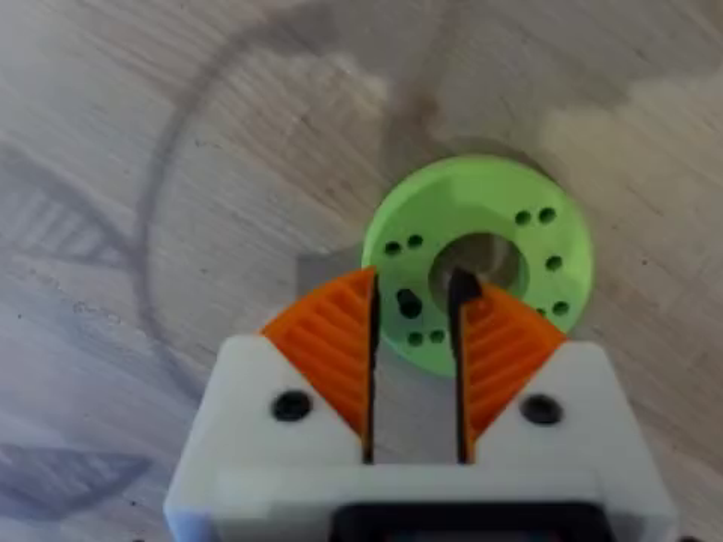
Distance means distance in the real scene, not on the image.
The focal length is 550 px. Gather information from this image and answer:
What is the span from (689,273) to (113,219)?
23.3 cm

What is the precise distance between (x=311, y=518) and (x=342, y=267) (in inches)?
4.92

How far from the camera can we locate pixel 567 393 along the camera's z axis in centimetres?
14.2

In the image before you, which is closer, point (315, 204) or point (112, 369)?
point (315, 204)

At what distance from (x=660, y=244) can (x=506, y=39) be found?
103mm

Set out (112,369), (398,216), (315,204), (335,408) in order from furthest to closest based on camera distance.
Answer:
(112,369) > (315,204) > (398,216) > (335,408)

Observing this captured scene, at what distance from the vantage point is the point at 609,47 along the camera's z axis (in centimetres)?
19.0

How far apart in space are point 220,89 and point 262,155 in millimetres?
27

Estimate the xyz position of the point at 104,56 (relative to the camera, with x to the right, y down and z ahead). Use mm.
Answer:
(-90, -76, 201)

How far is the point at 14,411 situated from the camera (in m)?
0.258

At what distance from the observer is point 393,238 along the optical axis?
0.638 ft

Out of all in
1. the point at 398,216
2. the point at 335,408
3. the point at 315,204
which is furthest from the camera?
the point at 315,204

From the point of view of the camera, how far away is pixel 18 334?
0.798ft

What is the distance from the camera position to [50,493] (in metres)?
0.274

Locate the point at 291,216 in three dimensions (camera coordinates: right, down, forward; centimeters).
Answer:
(-2.7, -2.2, 21.9)

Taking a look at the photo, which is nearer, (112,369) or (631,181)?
(631,181)

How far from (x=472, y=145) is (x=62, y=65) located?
0.491ft

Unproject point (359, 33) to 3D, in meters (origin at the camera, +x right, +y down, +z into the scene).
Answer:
(-0.001, -0.084, 0.193)

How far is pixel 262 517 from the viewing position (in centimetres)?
11.4

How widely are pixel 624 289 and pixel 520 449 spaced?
128 millimetres

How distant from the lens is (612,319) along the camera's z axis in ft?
0.750

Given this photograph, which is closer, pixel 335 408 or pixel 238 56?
pixel 335 408

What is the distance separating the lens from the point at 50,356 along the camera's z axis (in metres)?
0.246
